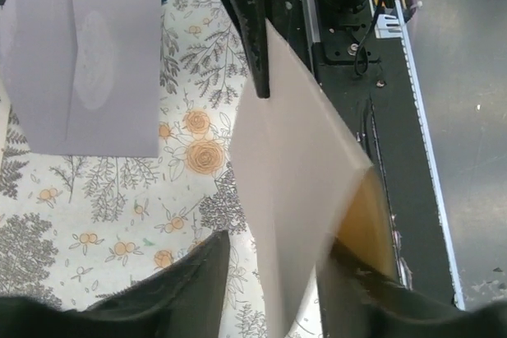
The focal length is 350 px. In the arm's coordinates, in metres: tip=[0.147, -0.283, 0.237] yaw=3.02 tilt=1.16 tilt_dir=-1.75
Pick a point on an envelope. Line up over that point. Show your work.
Envelope: pixel (77, 42)
Where the gripper would land: (250, 274)
Error right in the picture ≈ -0.186 m
Error up in the picture ≈ 0.230 m
Picture right, in the arm's axes = (cos(yaw), sin(yaw)) = (cos(3.02), sin(3.02)) = (-0.993, 0.121)
Picture up, in the arm's axes = (-sin(yaw), cos(yaw)) = (-0.121, -0.993)
Move = error right × picture right + error up × picture up = -0.186 × (-0.993, 0.121) + 0.230 × (-0.121, -0.993) = (0.157, -0.251) m
New position = tip + move = (0.147, -0.283) + (0.157, -0.251) = (0.304, -0.534) m
Distance to move = √(0.157² + (-0.251)²) = 0.296 m
Already lined up (within 0.02 m)? 0.296 ≥ 0.02, so no
